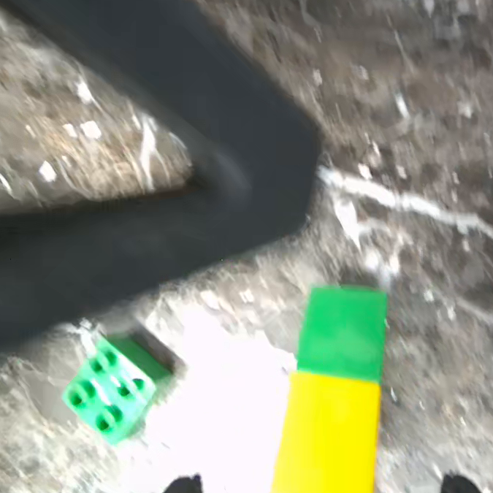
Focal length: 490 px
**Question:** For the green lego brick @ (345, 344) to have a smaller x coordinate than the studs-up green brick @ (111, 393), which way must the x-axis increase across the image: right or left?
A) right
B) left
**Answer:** B

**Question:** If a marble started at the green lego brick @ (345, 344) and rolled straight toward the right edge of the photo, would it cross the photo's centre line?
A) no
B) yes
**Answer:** A

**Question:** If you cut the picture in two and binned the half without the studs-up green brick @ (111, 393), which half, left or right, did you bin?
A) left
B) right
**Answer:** B

